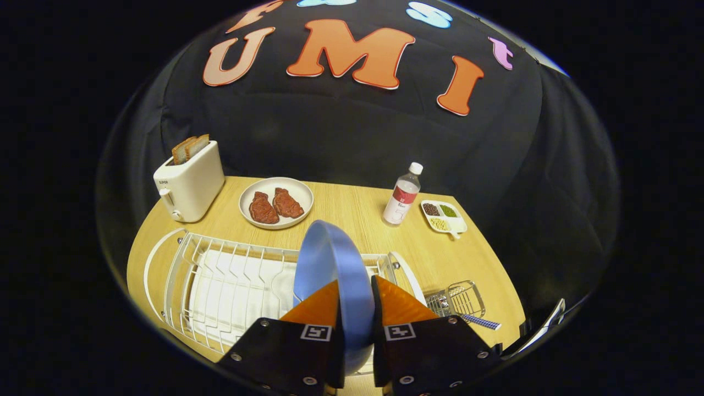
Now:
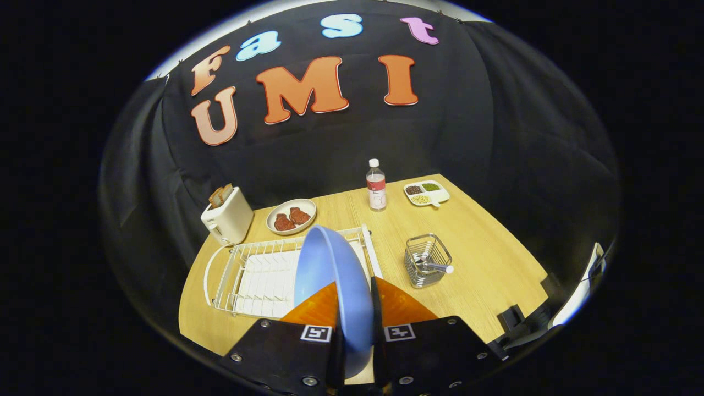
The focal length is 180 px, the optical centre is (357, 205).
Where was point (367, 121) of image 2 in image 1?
[408, 113]
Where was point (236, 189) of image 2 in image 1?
[213, 144]
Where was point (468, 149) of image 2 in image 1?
[486, 179]
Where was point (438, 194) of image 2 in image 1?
[456, 223]
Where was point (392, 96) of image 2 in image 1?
[447, 98]
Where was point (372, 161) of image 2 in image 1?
[414, 166]
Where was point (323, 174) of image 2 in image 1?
[328, 157]
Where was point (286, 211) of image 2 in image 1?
[269, 191]
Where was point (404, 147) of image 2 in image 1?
[432, 155]
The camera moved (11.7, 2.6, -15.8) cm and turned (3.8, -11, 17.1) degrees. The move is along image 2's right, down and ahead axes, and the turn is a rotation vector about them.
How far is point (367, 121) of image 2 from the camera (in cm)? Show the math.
In image 1: (408, 113)
Lens distortion: too large to triangulate
Depth by eye: about 64.7 cm
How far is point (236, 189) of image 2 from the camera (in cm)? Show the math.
In image 1: (213, 144)
Lens distortion: too large to triangulate
Depth by eye: about 55.8 cm
